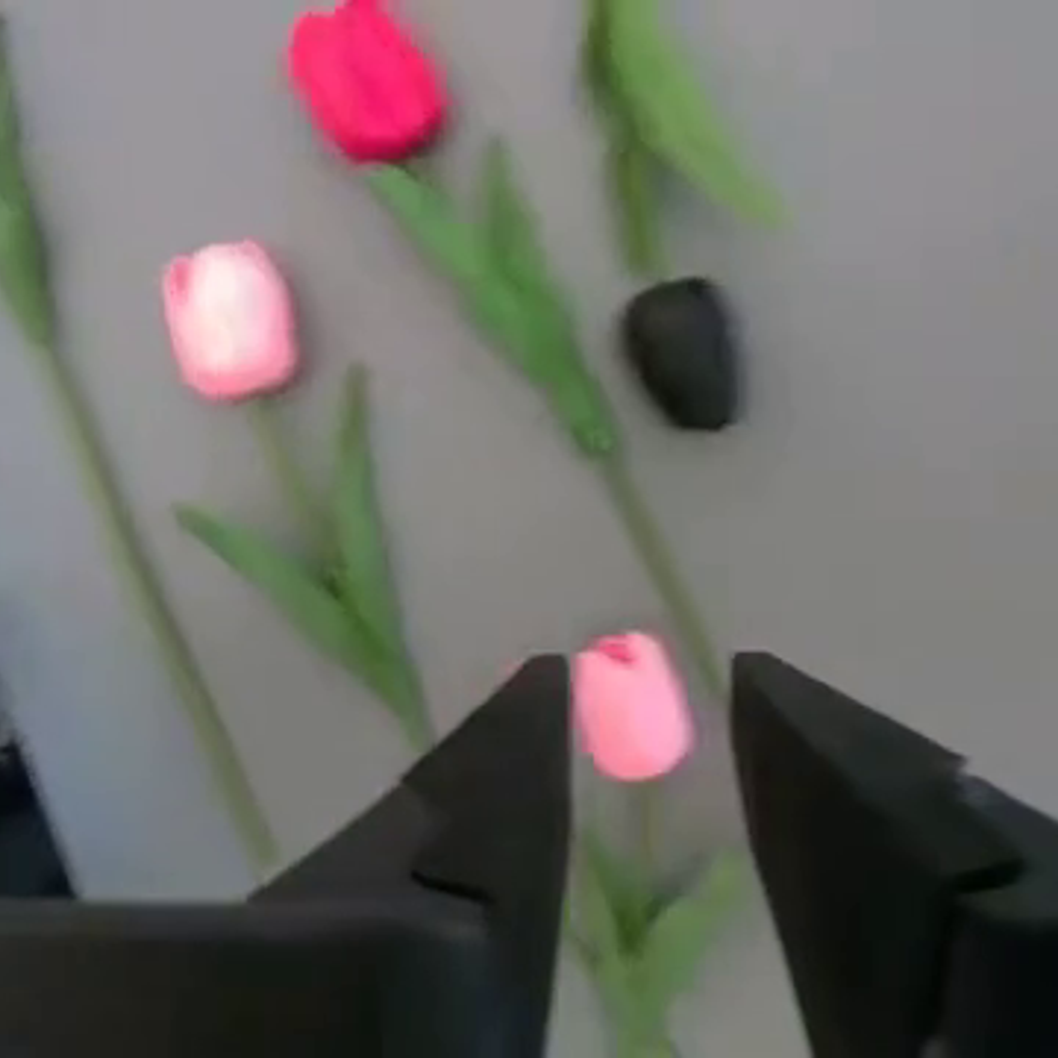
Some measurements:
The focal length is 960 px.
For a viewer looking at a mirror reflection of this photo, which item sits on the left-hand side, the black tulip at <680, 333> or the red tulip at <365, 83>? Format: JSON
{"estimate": "the black tulip"}
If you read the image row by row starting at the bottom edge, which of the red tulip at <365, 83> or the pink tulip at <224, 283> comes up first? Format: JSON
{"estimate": "the pink tulip"}
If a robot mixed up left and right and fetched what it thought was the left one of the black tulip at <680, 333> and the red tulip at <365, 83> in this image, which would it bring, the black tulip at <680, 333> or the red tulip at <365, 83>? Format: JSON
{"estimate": "the black tulip"}
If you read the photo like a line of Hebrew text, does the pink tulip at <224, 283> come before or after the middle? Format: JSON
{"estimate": "after"}
